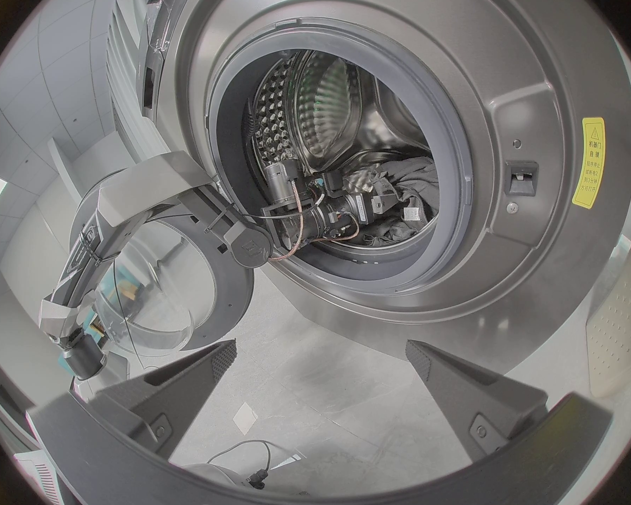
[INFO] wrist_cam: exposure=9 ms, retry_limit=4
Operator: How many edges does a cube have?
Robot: A cube has twelve edges.
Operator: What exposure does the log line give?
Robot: The exposure is 9 ms.
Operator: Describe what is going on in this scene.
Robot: A front-loading washing machine stands with its round door open, and a robot arm reaches into the metal drum where dark fabric lies. Two dark gripper jaws show at the bottom of the view, above a pale floor. A yellow warning label is stuck on the machine's front.
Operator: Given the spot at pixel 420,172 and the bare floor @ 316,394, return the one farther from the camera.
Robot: The bare floor @ 316,394.
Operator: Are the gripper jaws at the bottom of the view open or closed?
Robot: The gripper is open.
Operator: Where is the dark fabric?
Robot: In the washing machine drum
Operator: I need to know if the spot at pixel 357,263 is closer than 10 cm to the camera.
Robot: No.
